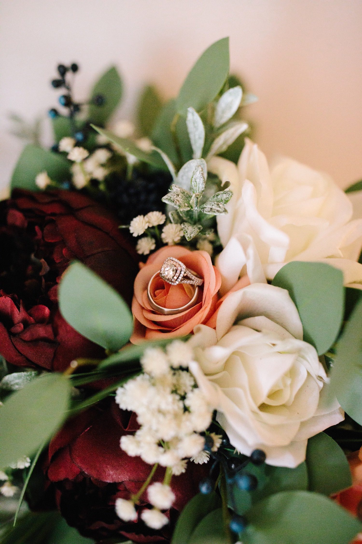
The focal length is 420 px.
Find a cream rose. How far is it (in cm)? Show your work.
Location: (264, 375)
Edges: (232, 293), (297, 464)
Span in pixels = sqrt((297 - 232)^2 + (464 - 293)^2) = 183 px
Physical span ≈ 6.8 cm
Depth = focal length * physical span / span in pixels = 420 * 6.8 / 183 = 15.6 cm
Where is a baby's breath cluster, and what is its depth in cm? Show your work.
Location: (164, 425)
Edges: (153, 527), (172, 341)
Span in pixels = sqrt((172 - 153)^2 + (527 - 341)^2) = 187 px
Physical span ≈ 6.3 cm
Depth = focal length * physical span / span in pixels = 420 * 6.3 / 187 = 14.1 cm
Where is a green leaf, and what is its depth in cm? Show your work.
Location: (315, 299)
Edges: (302, 262), (331, 345)
Span in pixels = sqrt((331 - 302)^2 + (345 - 262)^2) = 88 px
Physical span ≈ 3.2 cm
Depth = focal length * physical span / span in pixels = 420 * 3.2 / 88 = 15.3 cm
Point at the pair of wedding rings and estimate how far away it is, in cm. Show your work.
Location: (175, 278)
Edges: (164, 315), (182, 262)
Span in pixels = sqrt((182 - 164)^2 + (315 - 262)^2) = 56 px
Physical span ≈ 2.2 cm
Depth = focal length * physical span / span in pixels = 420 * 2.2 / 56 = 16.5 cm
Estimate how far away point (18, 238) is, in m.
0.196
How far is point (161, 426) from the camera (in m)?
0.140
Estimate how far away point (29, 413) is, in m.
0.139
